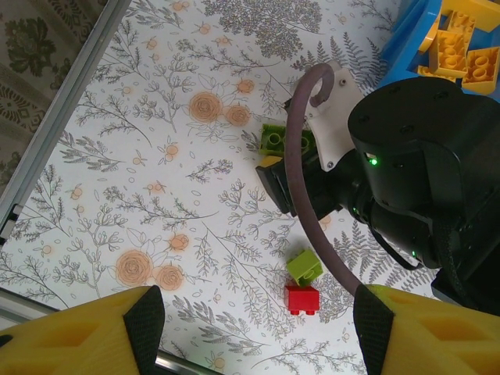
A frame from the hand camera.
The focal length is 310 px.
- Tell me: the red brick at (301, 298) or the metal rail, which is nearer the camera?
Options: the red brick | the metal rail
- the red brick
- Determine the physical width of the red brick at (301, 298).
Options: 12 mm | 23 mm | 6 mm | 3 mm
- 23 mm
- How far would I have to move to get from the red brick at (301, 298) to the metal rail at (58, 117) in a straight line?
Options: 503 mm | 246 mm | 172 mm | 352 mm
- 352 mm
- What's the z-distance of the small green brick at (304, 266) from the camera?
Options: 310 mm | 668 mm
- 310 mm
